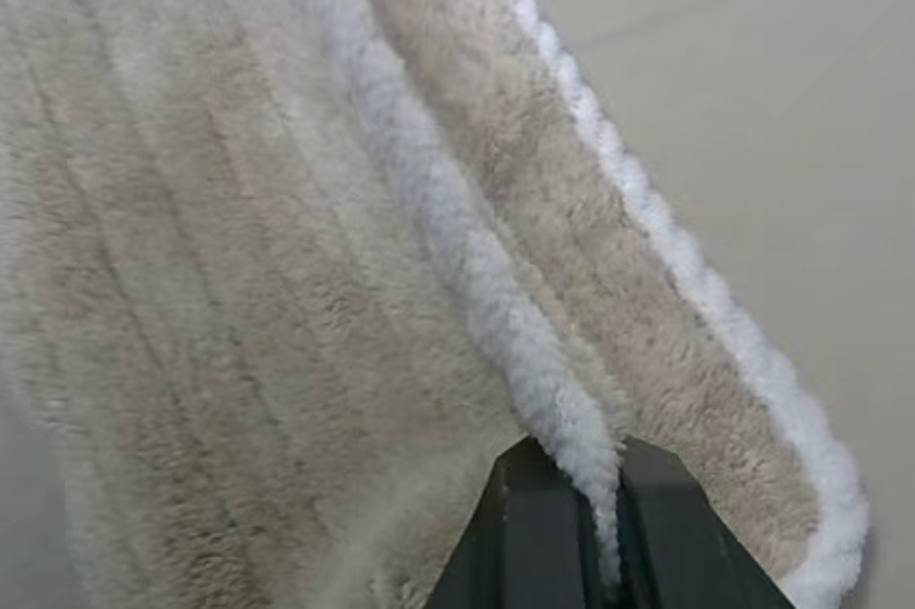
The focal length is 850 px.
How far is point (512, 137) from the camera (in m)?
0.126
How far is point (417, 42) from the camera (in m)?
0.135
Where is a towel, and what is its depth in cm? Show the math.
Position in the image: (324, 237)
Edge pixels: (20, 395), (657, 193)
Apparent size = sqrt((657 - 20)^2 + (395 - 193)^2) = 668 px
Real size ≈ 9.5 cm
Distance from the camera = focal length * real size / apparent size = 850 * 9.5 / 668 = 12.1 cm
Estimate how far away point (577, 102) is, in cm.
12.9
